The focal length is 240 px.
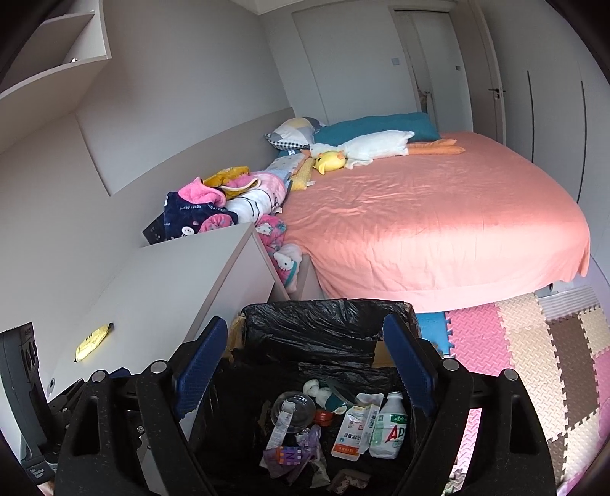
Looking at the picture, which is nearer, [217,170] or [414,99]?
[217,170]

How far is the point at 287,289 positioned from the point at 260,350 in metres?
0.260

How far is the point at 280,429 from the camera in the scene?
0.385m

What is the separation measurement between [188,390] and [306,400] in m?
0.425

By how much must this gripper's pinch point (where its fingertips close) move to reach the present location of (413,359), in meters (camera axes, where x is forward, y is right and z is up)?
(-0.043, 0.045, -0.008)

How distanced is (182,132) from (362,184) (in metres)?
0.963

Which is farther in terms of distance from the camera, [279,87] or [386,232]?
[279,87]

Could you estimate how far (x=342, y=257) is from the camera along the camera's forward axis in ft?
2.920

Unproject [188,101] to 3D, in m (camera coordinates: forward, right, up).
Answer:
(0.901, -0.603, 0.801)

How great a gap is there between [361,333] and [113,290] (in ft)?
2.194

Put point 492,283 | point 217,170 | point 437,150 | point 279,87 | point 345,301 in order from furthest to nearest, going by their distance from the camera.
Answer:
point 279,87 > point 437,150 > point 217,170 > point 492,283 > point 345,301

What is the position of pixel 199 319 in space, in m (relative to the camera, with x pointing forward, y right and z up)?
(0.337, -0.168, -0.100)

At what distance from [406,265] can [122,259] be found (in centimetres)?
102.8

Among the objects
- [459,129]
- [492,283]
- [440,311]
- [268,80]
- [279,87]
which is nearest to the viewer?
[492,283]

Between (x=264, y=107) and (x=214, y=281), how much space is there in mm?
1970

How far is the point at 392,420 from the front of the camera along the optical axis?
1.078 feet

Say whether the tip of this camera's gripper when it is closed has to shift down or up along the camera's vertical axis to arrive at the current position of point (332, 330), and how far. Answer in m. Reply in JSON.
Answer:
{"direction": "down", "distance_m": 0.093}

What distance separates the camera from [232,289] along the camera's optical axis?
43.2cm

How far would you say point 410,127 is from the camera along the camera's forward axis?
1446 mm

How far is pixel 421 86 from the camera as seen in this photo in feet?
9.067

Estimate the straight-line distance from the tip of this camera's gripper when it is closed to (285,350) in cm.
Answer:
37.8

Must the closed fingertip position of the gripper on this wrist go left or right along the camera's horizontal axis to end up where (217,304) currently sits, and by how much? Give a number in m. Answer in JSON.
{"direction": "left", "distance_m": 0.154}

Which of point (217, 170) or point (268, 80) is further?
point (268, 80)

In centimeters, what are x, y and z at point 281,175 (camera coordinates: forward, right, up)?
(135.9, -14.2, 49.3)

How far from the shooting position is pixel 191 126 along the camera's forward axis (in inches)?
37.22

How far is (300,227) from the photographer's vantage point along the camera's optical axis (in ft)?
3.235

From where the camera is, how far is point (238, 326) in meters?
0.423
